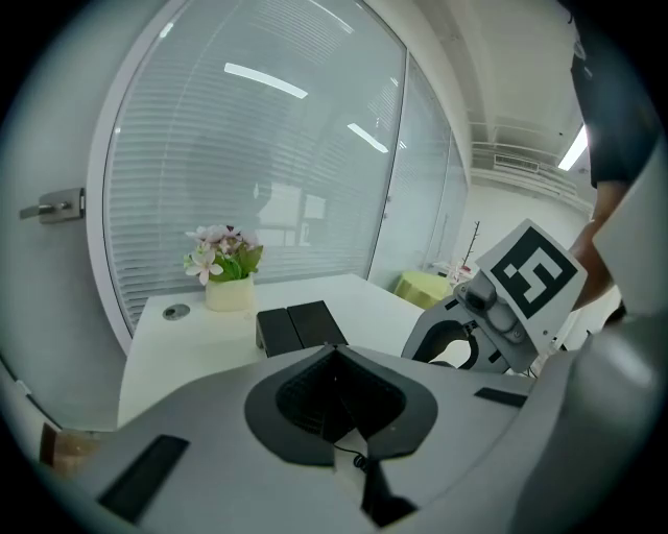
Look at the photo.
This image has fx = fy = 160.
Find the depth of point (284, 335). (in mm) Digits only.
202
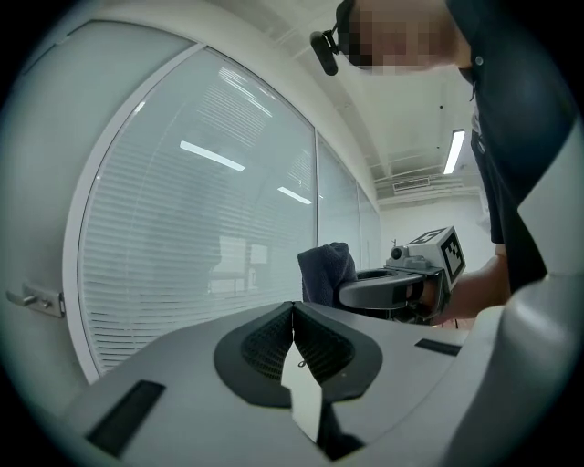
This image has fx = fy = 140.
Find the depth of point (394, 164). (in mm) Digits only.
2419
